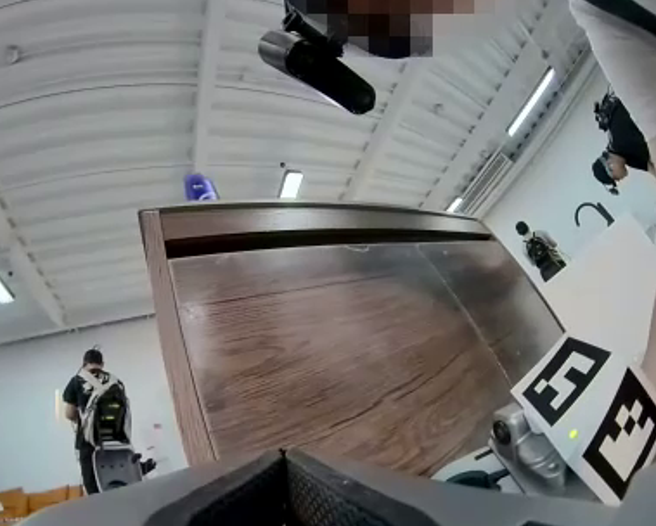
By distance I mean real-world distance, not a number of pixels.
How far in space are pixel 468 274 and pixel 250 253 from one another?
38.9 cm

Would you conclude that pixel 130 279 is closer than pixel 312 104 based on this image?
No

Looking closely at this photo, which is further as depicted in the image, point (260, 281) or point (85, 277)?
point (85, 277)

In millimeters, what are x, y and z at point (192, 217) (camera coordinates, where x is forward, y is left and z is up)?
(298, 162, 62)

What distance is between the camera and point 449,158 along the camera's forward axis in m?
4.161

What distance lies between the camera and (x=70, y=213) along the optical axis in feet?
6.164

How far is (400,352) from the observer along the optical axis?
0.271 metres

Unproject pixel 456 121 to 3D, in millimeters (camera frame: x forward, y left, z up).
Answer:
(3617, -1859, 2067)

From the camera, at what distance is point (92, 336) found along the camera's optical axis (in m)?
2.614

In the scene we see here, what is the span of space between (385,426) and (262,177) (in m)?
3.034

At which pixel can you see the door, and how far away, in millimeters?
(333,350), 239 millimeters

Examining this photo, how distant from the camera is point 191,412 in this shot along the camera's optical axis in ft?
0.491

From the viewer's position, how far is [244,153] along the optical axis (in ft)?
8.470

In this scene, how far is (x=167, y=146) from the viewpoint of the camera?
2106mm

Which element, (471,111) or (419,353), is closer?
(419,353)

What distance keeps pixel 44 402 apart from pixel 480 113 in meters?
7.188

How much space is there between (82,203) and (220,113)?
1.586 m

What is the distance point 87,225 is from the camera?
6.819 feet
